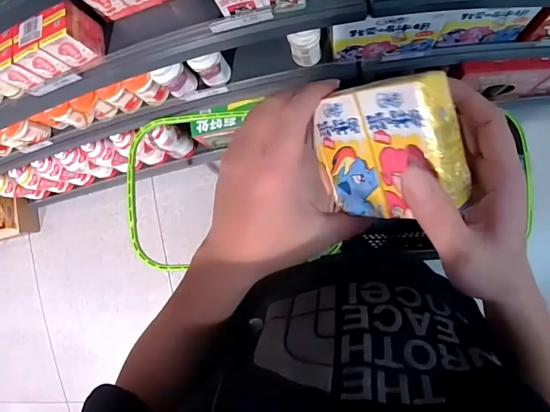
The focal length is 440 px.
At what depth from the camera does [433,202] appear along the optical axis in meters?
0.231

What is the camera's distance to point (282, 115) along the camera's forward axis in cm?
28.6

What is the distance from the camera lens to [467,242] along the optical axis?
233mm

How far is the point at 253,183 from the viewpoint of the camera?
0.948 ft

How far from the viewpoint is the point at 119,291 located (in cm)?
143.0

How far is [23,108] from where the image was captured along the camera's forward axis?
72.3cm

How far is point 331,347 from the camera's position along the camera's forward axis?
279 mm

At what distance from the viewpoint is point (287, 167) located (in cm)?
28.6

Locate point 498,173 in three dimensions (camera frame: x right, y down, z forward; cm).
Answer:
(13.6, -2.2, 24.0)

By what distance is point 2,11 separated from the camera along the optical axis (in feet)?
1.458

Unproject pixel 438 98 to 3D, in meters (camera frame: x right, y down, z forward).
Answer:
(0.093, -0.063, 0.233)

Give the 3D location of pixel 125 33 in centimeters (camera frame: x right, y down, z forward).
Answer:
(-26.0, -30.7, 69.0)
